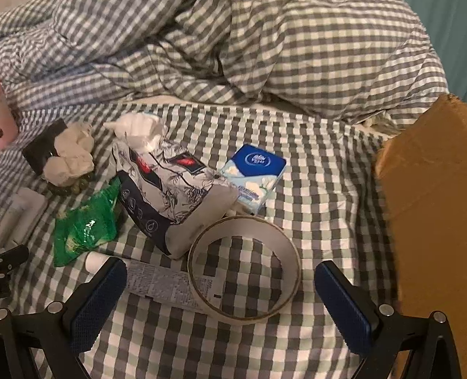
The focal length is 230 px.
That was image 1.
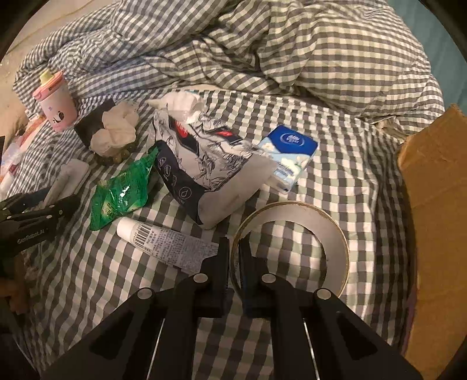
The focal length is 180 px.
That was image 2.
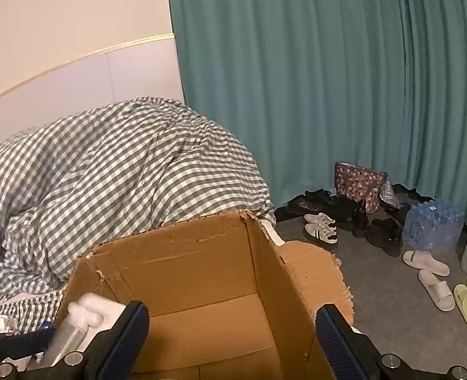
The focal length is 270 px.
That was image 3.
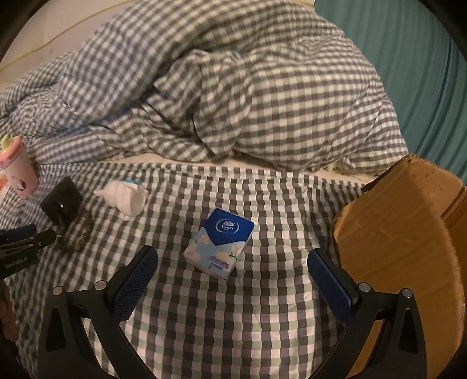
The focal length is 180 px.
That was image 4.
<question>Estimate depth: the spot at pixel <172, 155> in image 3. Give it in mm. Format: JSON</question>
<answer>{"value_mm": 526}</answer>
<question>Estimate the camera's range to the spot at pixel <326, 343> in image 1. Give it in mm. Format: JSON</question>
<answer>{"value_mm": 135}</answer>
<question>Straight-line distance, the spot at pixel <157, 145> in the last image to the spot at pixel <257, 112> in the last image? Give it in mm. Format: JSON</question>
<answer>{"value_mm": 184}</answer>
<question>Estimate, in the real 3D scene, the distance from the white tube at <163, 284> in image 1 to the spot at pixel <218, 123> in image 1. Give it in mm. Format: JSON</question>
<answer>{"value_mm": 214}</answer>
